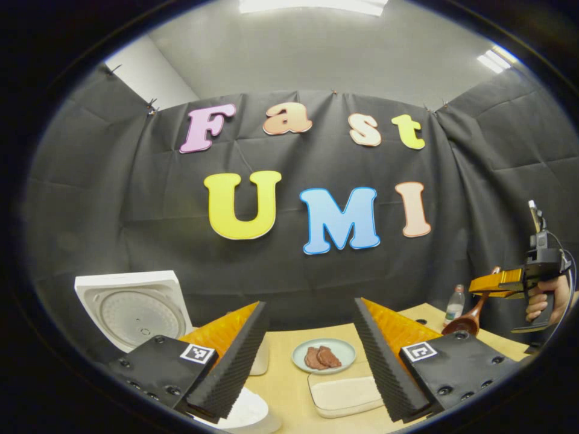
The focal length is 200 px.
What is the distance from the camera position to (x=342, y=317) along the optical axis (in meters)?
0.809

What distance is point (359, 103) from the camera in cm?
92.6

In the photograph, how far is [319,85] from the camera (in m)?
1.916

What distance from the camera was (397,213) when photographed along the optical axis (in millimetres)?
851

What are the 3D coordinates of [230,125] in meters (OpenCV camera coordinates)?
(-0.334, -0.569, 0.912)

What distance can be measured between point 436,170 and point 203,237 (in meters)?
1.328

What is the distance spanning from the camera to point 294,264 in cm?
83.6

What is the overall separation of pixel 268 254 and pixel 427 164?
3.402 feet

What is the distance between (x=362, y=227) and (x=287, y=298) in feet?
1.687

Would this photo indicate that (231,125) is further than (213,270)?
Yes

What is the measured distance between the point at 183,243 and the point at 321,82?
2484 mm

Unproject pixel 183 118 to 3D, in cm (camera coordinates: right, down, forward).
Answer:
(-66.6, -68.0, 90.3)

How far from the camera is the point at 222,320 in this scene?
0.361 ft

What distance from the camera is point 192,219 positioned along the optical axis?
83.4 centimetres

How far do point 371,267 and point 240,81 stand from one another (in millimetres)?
2775

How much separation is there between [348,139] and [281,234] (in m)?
0.641

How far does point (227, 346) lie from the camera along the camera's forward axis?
0.079m

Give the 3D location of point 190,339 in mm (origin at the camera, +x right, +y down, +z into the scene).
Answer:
(-61, 80, 80)

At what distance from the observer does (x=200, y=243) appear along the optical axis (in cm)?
82.3
